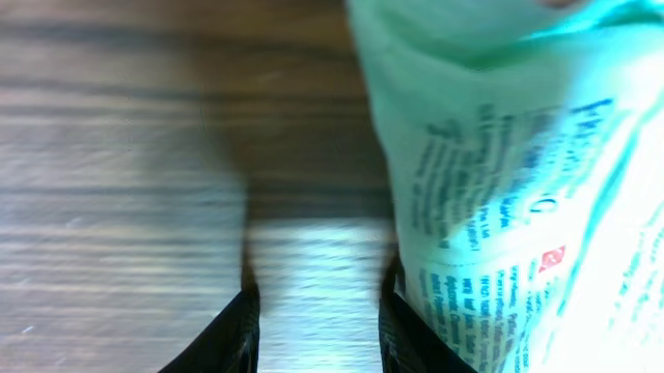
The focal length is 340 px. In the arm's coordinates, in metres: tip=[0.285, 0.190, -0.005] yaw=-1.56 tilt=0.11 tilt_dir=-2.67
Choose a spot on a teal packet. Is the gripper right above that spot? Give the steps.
Teal packet: at (498, 187)
Going straight down, the gripper lands at: (327, 298)
Gap right in the image ≈ 0.037 m
Gap up in the image ≈ 0.041 m
Image right, in the arm's axes = (cos(yaw), sin(yaw)) = (cos(-1.56), sin(-1.56)) = (0.011, -1.000)
Image up, in the arm's axes = (-sin(yaw), cos(yaw)) = (1.000, 0.011)
Move = gap right * image right + gap up * image up = 0.037 * (0.011, -1.000) + 0.041 * (1.000, 0.011) = (0.041, -0.037) m
Goal = tip + move = (0.285, 0.190) + (0.041, -0.037) = (0.326, 0.153) m
Length of the move = sqrt(0.041^2 + (-0.037)^2) = 0.055 m
Lined up (within 0.02 m)? 0.055 >= 0.02, so no
